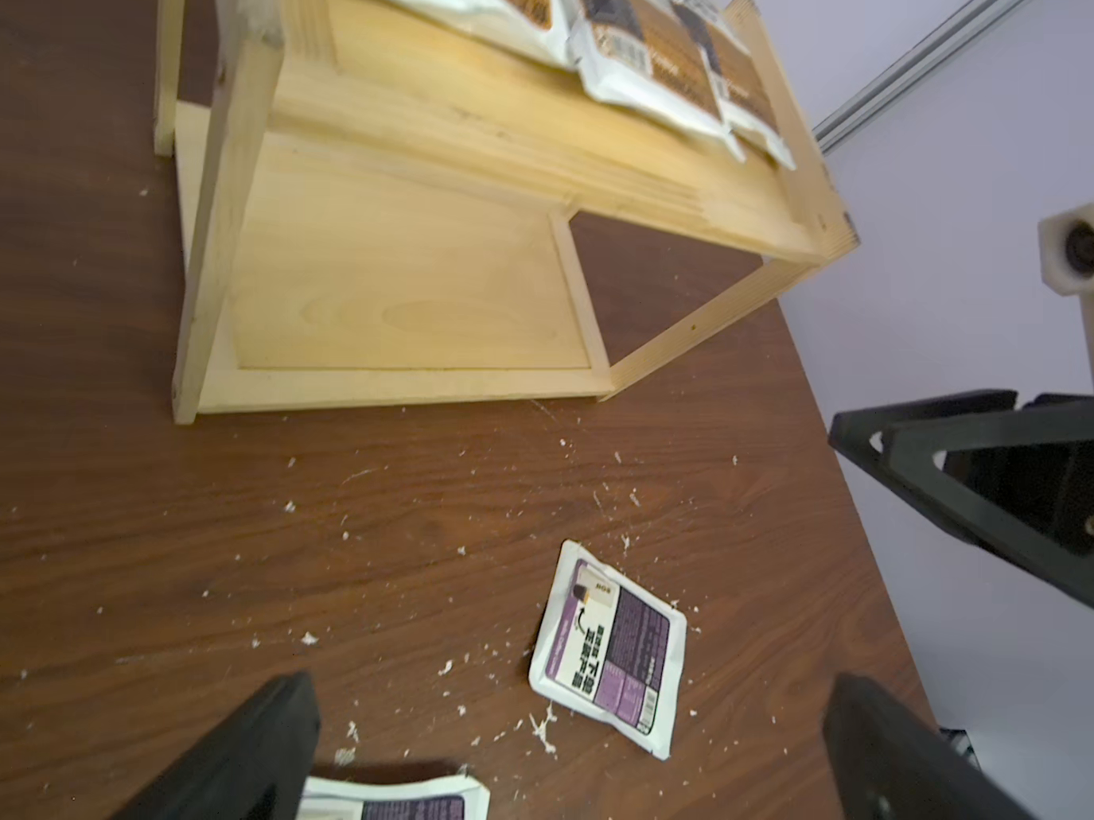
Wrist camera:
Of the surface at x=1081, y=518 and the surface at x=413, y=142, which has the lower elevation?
the surface at x=413, y=142
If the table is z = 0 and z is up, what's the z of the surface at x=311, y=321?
23 millimetres
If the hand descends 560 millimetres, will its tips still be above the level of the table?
nope
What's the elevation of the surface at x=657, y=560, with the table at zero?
0 millimetres
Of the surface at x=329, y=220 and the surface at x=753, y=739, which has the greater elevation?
the surface at x=329, y=220
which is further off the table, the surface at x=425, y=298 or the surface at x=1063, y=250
the surface at x=1063, y=250
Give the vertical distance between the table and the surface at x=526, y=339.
23 millimetres
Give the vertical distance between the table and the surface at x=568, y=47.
232 millimetres
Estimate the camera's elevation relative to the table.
327 millimetres
